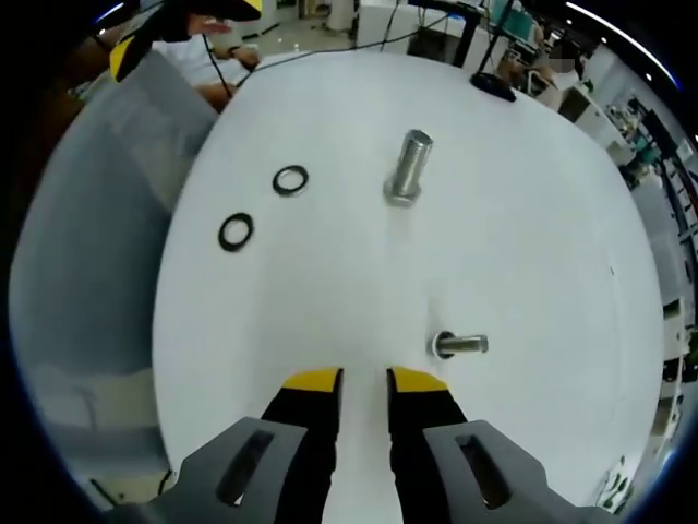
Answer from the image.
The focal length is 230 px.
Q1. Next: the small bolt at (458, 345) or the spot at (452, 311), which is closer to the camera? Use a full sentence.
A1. Of the small bolt at (458, 345) and the spot at (452, 311), the one in front from the camera's view is the small bolt at (458, 345).

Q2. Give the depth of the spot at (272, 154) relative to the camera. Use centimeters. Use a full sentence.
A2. Relative to the camera, the spot at (272, 154) sits at a depth of 19.9 centimeters.

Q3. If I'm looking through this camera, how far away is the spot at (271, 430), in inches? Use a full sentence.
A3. In this image, the depth of the spot at (271, 430) is roughly 2.2 inches.

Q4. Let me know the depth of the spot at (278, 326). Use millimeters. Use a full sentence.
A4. The distance from the camera to the spot at (278, 326) is 150 millimeters.

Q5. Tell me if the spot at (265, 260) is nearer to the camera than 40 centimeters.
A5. Yes

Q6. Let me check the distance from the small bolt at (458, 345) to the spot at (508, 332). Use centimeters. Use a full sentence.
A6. The direct distance between the small bolt at (458, 345) and the spot at (508, 332) works out to 7.9 centimeters.

